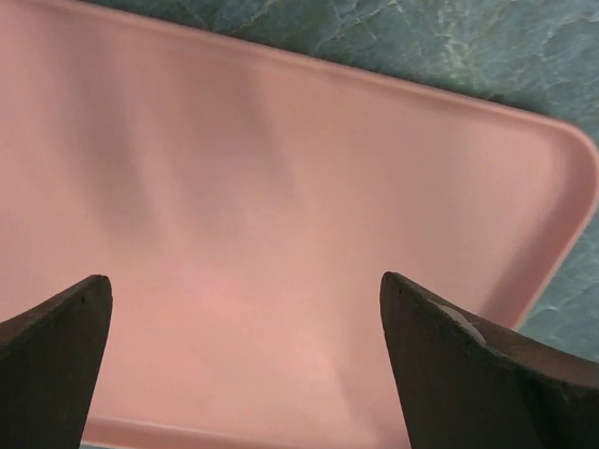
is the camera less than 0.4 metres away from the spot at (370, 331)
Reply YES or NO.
YES
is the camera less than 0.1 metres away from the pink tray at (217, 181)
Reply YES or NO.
NO
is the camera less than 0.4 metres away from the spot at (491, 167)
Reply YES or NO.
YES
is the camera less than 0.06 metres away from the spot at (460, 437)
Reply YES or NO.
NO
